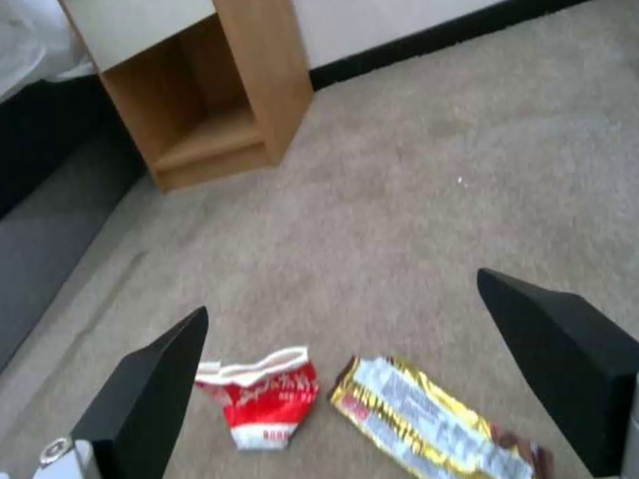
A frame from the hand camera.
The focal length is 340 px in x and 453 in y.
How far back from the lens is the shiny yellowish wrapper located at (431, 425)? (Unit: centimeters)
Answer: 31.8 cm
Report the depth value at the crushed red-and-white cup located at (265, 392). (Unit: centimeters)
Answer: 37.9 cm
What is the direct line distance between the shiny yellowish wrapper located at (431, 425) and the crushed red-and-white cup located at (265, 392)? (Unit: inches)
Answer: 7.0 in
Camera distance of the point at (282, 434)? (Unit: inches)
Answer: 14.3 in
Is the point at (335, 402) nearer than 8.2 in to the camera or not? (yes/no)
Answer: no
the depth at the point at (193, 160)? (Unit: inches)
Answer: 33.9 in
